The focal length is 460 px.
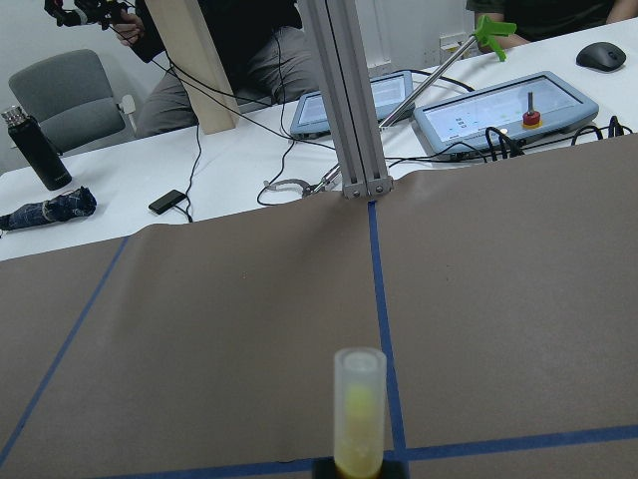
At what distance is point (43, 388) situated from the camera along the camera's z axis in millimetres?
528

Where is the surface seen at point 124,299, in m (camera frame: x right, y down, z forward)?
(-0.262, 0.083, 0.618)

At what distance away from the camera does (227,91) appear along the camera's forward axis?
1.244 metres

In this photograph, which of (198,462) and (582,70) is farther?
(582,70)

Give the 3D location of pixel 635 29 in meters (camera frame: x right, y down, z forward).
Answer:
(0.760, -0.500, 1.097)

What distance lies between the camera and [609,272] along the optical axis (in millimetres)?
450

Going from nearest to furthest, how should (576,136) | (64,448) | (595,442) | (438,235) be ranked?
(595,442), (64,448), (438,235), (576,136)

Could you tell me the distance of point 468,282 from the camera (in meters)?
0.487

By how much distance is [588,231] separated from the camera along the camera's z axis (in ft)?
1.636

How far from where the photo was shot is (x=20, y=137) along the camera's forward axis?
1.160 metres

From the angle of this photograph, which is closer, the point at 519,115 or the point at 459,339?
the point at 459,339

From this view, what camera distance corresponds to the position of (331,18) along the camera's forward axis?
516 millimetres

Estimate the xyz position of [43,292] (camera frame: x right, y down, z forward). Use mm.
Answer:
(-409, 82, 681)

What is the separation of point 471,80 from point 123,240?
86.6 cm

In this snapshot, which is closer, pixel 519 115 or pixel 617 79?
pixel 519 115

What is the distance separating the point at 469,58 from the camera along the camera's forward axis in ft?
4.019

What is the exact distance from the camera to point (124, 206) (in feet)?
3.525

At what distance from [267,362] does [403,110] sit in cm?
72.7

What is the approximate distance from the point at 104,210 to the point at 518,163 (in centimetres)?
90.7

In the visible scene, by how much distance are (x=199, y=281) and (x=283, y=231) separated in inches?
5.22

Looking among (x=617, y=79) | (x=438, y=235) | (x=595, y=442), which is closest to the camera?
(x=595, y=442)

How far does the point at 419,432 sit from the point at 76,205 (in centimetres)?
96.4

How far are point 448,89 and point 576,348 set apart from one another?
32.41 inches
